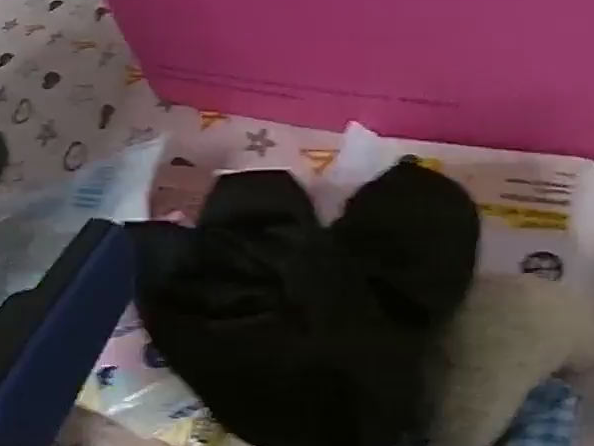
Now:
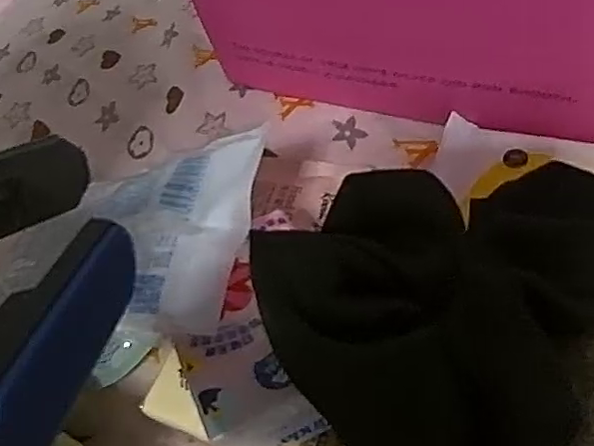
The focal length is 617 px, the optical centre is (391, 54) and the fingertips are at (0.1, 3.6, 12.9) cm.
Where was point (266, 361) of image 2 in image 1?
[151, 344]
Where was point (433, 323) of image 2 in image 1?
[288, 310]
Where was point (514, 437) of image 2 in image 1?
[363, 418]
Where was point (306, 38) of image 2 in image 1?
[227, 56]
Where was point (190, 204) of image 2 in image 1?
[98, 205]
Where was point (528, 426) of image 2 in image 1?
[379, 408]
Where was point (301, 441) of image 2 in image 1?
[191, 419]
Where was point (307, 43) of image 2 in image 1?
[227, 60]
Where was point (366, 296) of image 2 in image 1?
[228, 284]
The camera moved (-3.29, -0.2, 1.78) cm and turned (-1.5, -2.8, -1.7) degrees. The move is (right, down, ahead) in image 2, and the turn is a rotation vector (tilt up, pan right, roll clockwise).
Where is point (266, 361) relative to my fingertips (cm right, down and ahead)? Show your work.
Match in image 1: (151, 344)
Lens distortion: too large to triangulate
Estimated depth ~ 15.4 cm
Right of the camera ~ -3.5 cm
Down from the camera ~ 8.5 cm
From the fingertips = (right, down, depth) - fingertips = (-3.5, 8.5, 15.4) - (0.1, 3.6, 12.9) = (-3.6, 4.9, 2.5) cm
Would the fingertips close on that exact spot? no
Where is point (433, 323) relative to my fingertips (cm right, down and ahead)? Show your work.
Match in image 1: (288, 310)
Lens distortion: too large to triangulate
Estimated depth ~ 12.6 cm
Right of the camera ~ 0.9 cm
Down from the camera ~ 5.9 cm
From the fingertips = (right, down, depth) - fingertips = (0.9, 5.9, 12.6) - (0.1, 3.6, 12.9) = (0.8, 2.3, -0.3) cm
Would the fingertips close on that exact spot? no
